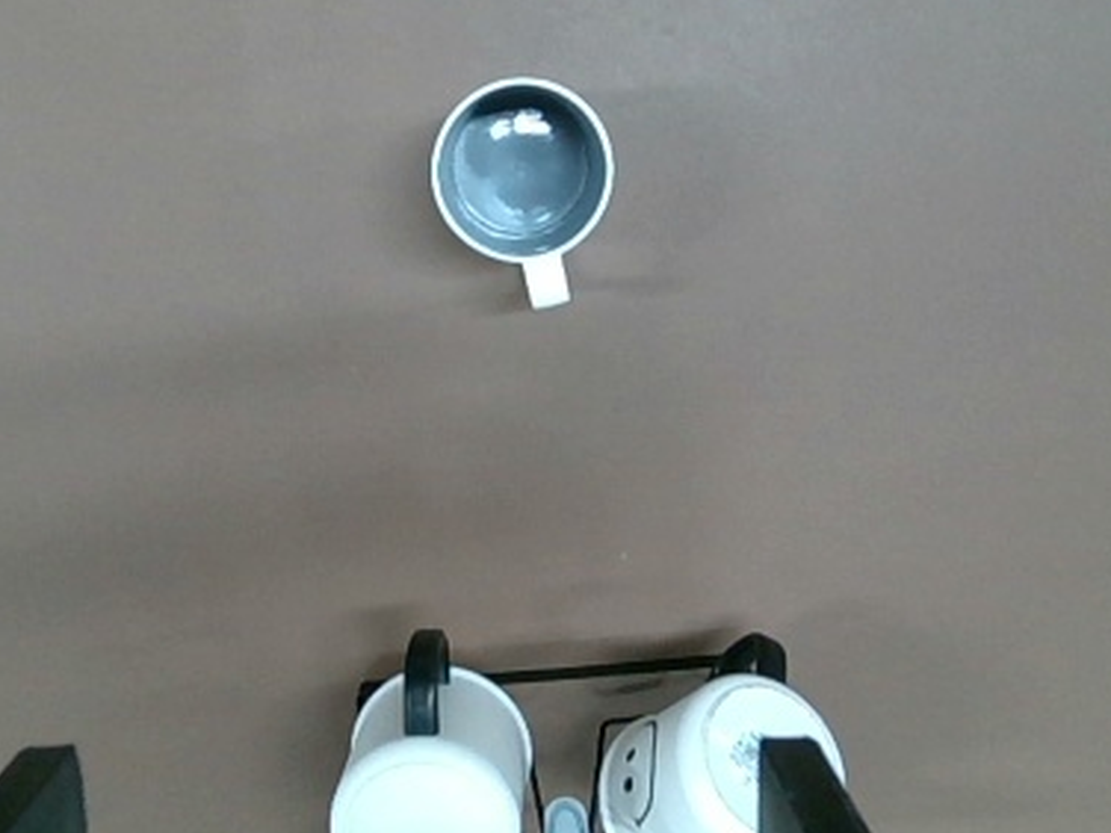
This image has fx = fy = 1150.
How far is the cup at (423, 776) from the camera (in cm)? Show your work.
True size ≈ 7.9 cm
Opposite edges: (349, 755), (520, 803)
Size in pixels = √((520 - 349)² + (803 - 755)²) = 178 px
Distance from the camera = focal length · true size / size in pixels = 1150 · 7.9 / 178 = 51.0 cm
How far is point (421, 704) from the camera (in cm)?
51.9
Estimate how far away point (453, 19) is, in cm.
59.7
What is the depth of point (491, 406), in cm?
63.1
